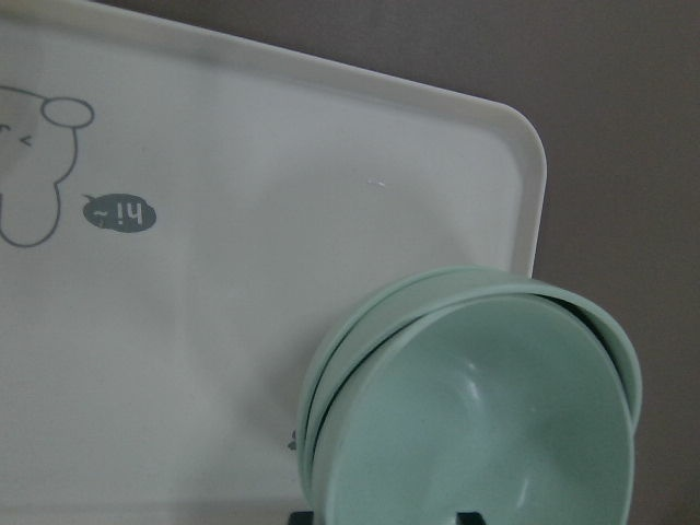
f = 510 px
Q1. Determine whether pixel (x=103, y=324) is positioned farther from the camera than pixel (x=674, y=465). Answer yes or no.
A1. No

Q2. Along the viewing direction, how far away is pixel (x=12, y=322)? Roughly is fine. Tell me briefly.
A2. About 0.22m.

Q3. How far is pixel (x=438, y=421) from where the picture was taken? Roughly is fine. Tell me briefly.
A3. Approximately 0.24m.

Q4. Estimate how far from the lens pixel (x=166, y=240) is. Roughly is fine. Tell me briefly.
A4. 0.24m from the camera.

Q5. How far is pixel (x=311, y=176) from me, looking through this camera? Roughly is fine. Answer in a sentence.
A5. It's about 0.26m away.

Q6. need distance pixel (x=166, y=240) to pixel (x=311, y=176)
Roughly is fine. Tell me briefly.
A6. Roughly 0.08m.

